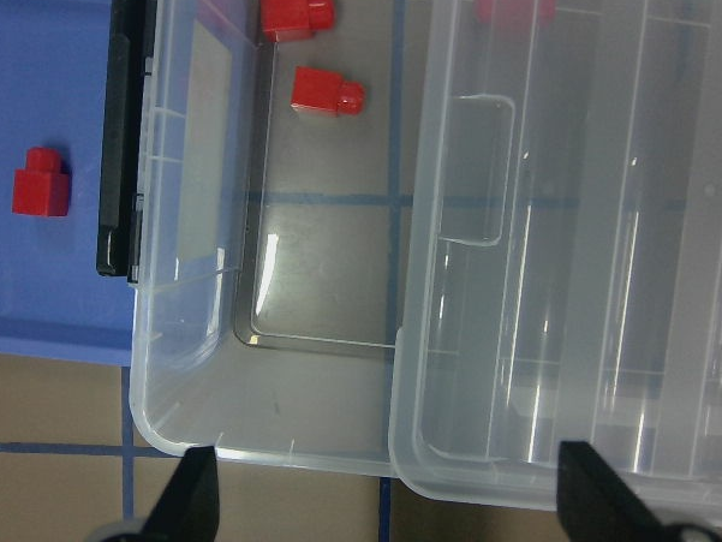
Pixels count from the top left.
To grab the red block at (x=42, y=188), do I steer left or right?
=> left
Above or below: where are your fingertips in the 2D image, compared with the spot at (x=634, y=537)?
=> above
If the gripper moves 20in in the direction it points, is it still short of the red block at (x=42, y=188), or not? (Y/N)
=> N
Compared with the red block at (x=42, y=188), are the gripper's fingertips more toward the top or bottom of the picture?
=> bottom
